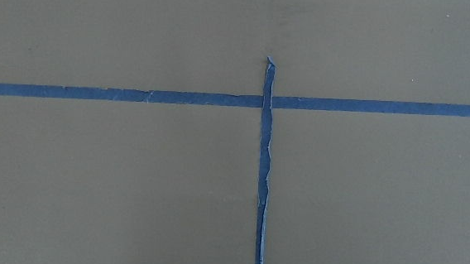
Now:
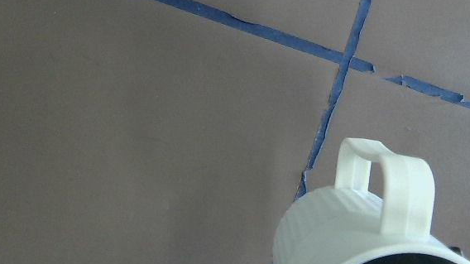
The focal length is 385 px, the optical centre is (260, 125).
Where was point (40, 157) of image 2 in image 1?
out of view
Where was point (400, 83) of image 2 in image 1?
out of view
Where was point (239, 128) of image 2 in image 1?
out of view
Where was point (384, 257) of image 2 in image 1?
out of view
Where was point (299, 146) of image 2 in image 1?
out of view
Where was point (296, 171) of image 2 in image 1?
out of view
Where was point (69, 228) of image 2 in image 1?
out of view
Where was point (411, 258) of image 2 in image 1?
out of view
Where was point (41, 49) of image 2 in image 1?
[452, 192]
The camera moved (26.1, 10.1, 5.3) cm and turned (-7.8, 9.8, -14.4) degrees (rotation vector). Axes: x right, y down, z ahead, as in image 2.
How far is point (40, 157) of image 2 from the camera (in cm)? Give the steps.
In image 1: out of view, so can't triangulate
Estimated depth ≈ 31.2 cm
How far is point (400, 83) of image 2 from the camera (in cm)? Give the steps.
In image 1: out of view, so can't triangulate
Estimated depth ≈ 35.5 cm
